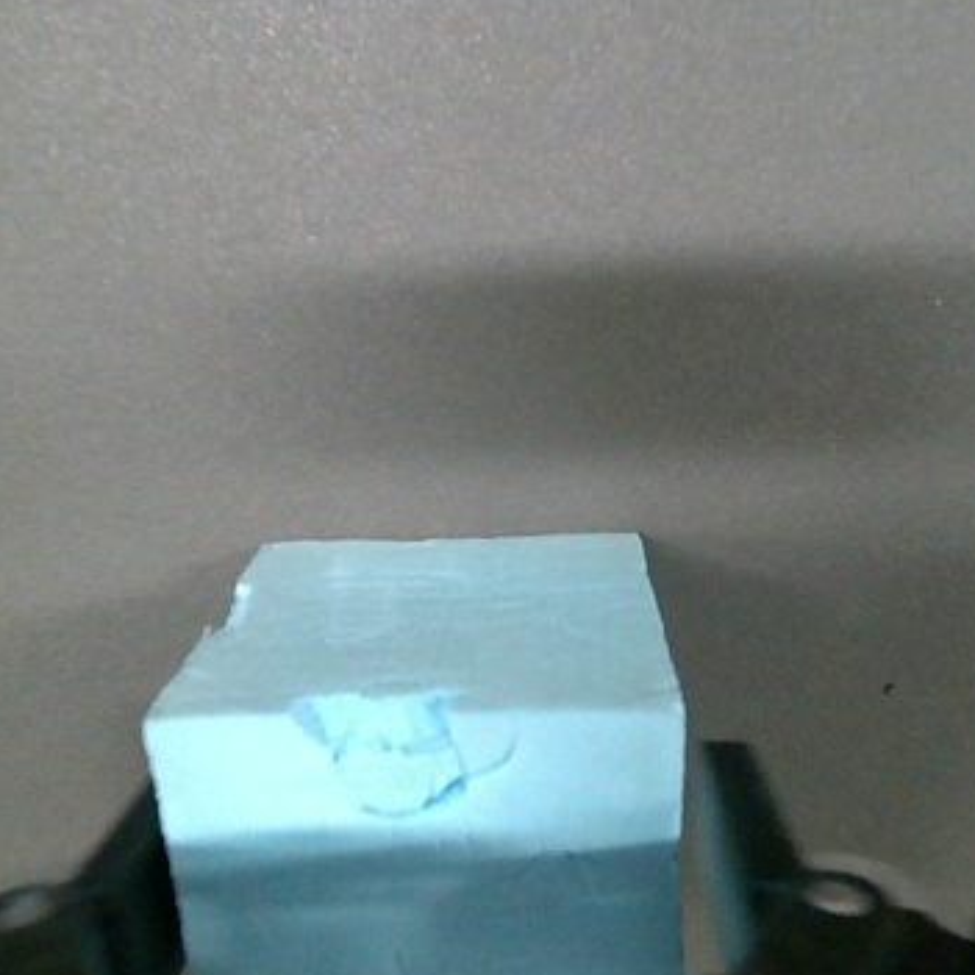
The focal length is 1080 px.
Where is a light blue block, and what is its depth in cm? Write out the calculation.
Position in the image: (418, 756)
Edge pixels: (162, 808), (679, 808)
Size in the image = 679 − 162 = 517 px
Actual size ≈ 5.6 cm
Distance from the camera = focal length × actual size ÷ size in the image = 1080 × 5.6 ÷ 517 = 11.7 cm
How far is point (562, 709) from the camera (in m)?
0.114
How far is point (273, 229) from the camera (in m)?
0.158
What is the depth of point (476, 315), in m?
0.161
